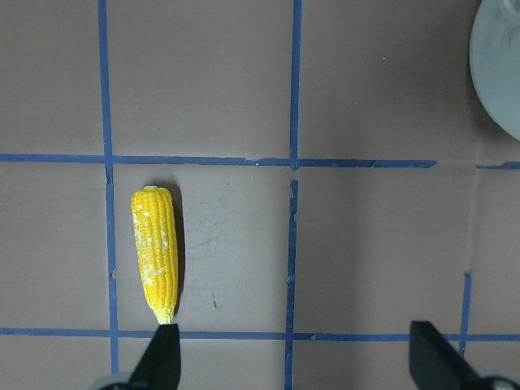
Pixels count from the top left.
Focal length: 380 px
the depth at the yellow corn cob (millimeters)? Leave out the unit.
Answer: 450
